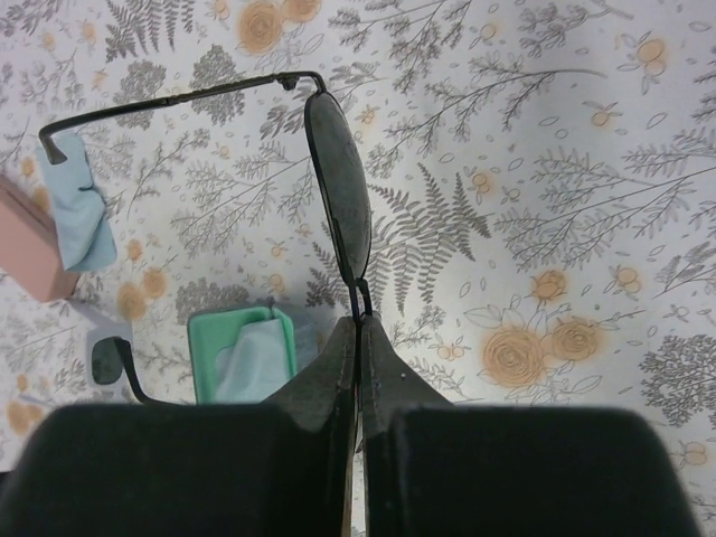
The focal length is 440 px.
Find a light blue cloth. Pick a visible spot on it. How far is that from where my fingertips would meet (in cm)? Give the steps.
Where the fingertips would meet: pixel (357, 330), depth ≈ 14.9 cm
Light blue cloth: pixel (85, 239), depth ≈ 43.2 cm
Ahead = object depth − fingertip depth = 43.2 − 14.9 = 28.3 cm
Right of the fingertips ≈ -27.4 cm
Down from the fingertips ≈ -5.2 cm
Total distance = √(ahead² + right² + down²) = √(28.3² + (-27.4)² + (-5.2)²) = 39.7 cm
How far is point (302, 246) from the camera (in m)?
0.354
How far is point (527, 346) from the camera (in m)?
0.299
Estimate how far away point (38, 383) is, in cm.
52.3
